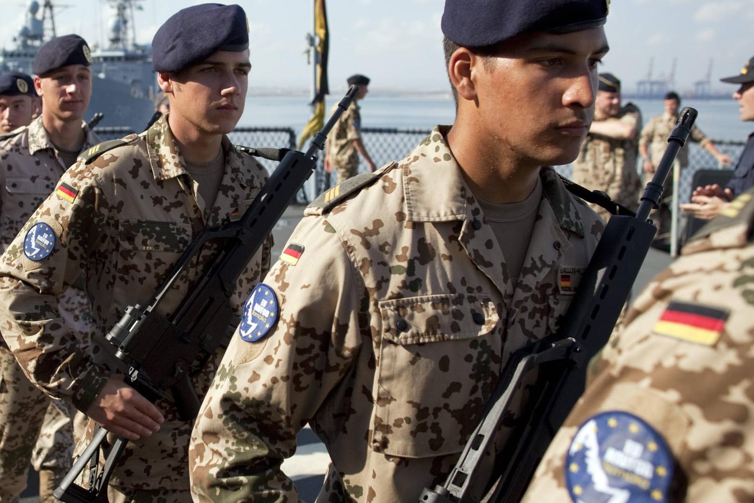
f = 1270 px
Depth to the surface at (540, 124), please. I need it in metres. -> 1.90 meters
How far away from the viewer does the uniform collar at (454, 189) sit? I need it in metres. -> 1.97 meters
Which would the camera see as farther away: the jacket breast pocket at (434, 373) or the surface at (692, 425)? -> the jacket breast pocket at (434, 373)
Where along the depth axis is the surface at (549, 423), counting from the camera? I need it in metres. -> 1.93 meters
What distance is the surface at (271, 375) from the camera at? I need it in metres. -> 1.90 meters
